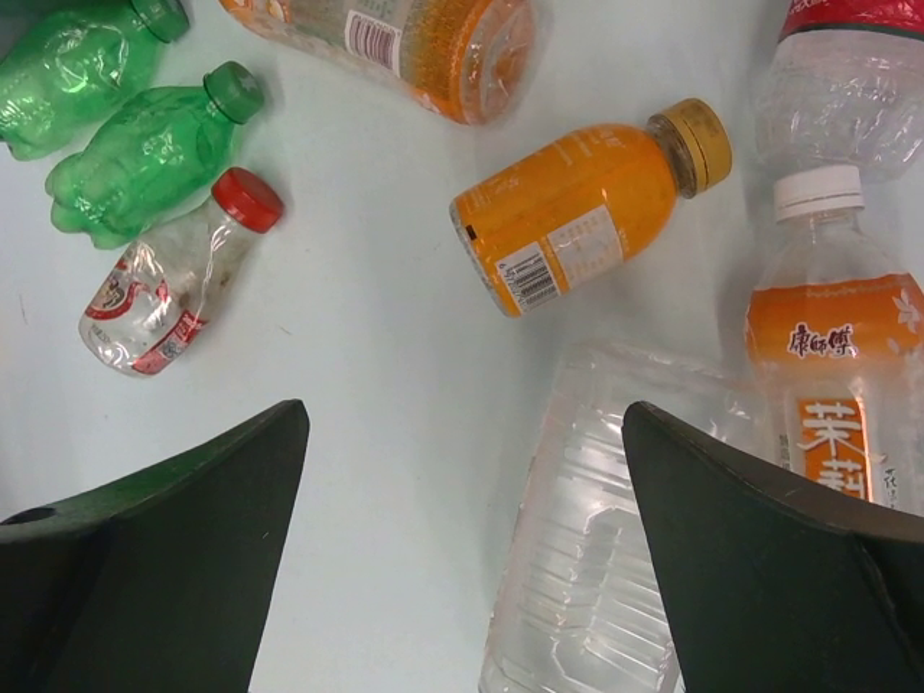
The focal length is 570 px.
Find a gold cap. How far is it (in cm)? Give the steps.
Location: (695, 121)
Endpoints: (678, 104), (720, 181)
Span in the image = sqrt((720 - 678)**2 + (181 - 104)**2) = 88 px
True span ~ 3.8 cm
Distance from the camera = focal length * true span / span in the image = 570 * 3.8 / 88 = 24.6 cm
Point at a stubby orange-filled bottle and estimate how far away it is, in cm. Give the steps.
Location: (585, 202)
Endpoints: (475, 263), (724, 128)
Span in the image = sqrt((724 - 475)**2 + (263 - 128)**2) = 283 px
True span ~ 11.8 cm
Distance from the camera = focal length * true span / span in the image = 570 * 11.8 / 283 = 23.8 cm
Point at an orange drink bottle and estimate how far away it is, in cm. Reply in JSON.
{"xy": [456, 54], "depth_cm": 24.4}
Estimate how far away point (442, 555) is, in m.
0.340
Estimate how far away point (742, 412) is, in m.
0.205
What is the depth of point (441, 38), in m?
0.244
